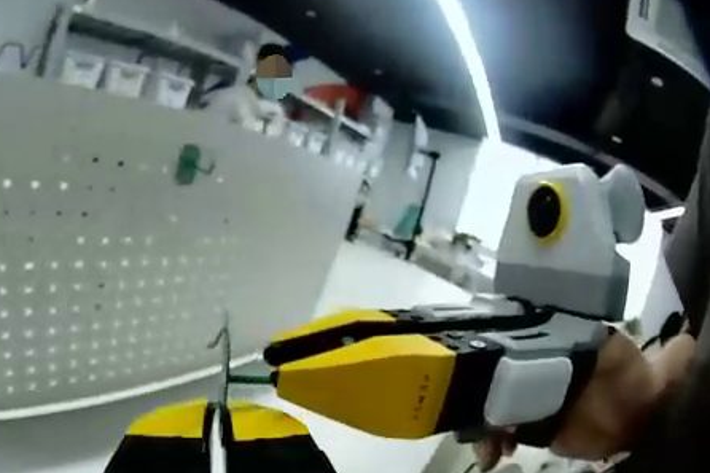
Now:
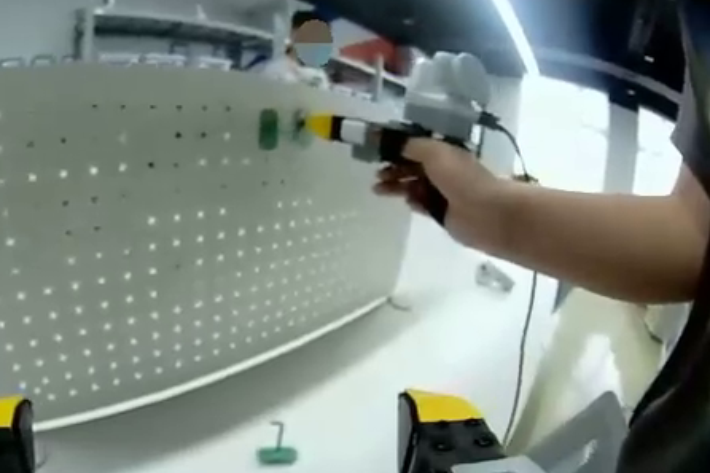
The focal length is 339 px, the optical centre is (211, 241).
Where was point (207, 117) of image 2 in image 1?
[126, 147]
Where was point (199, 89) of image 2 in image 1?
[123, 120]
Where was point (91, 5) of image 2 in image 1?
[71, 2]
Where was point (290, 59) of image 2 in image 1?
[250, 90]
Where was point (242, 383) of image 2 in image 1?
[136, 407]
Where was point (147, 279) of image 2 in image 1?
[47, 296]
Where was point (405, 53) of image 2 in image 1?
[368, 100]
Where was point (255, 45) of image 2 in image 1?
[221, 70]
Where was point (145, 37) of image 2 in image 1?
[116, 43]
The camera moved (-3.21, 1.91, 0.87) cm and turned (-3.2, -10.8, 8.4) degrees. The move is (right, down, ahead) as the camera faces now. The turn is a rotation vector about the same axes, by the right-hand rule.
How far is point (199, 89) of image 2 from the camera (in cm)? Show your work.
Match in image 1: (123, 120)
Lens distortion: too large to triangulate
Depth ≈ 28.9 cm
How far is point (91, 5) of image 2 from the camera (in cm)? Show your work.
Match in image 1: (71, 2)
Lens distortion: too large to triangulate
Depth ≈ 163.7 cm
